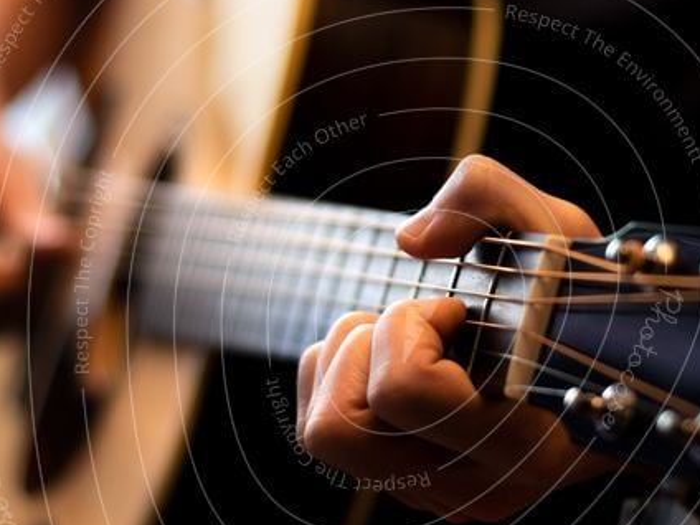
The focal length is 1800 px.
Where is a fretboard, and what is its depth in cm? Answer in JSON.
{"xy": [279, 271], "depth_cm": 83.1}
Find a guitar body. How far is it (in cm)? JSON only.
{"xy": [205, 134], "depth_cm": 92.4}
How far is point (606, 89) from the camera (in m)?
0.851
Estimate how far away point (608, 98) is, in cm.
84.9
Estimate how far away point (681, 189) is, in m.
0.835
